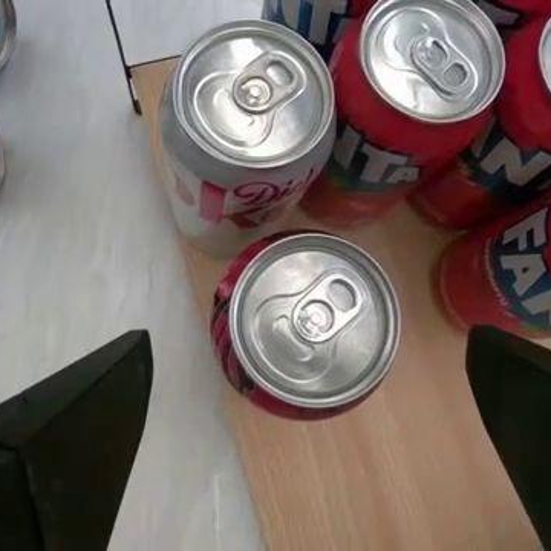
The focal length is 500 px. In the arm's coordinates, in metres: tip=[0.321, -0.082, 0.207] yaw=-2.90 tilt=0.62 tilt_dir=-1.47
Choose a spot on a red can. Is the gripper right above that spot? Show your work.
Red can: pixel (305, 325)
Where the gripper would land: (278, 371)
Gap right in the image ≈ 0.009 m
Gap up in the image ≈ 0.014 m
Image right, in the arm's axes = (cos(yaw), sin(yaw)) = (cos(-2.90), sin(-2.90)) = (-0.971, -0.239)
Image up, in the arm's axes = (-sin(yaw), cos(yaw)) = (0.239, -0.971)
Move = gap right · image right + gap up · image up = 0.009 · (-0.971, -0.239) + 0.014 · (0.239, -0.971) = (-0.005, -0.016) m
New position = tip + move = (0.321, -0.082) + (-0.005, -0.016) = (0.316, -0.098) m
Length of the move = √((-0.005)² + (-0.016)²) = 0.017 m
Lined up (within 0.02 m)? 0.017 < 0.02, so yes
